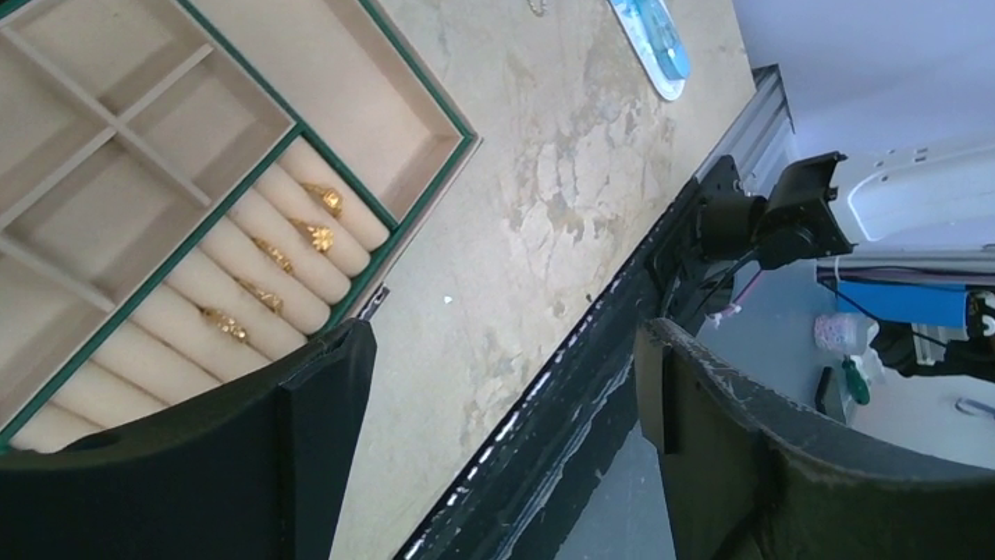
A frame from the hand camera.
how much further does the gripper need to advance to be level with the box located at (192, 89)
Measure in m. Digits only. 0.117
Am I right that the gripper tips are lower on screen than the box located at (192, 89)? yes
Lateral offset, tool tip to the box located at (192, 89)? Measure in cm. left: 13.0
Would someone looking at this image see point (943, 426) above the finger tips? no
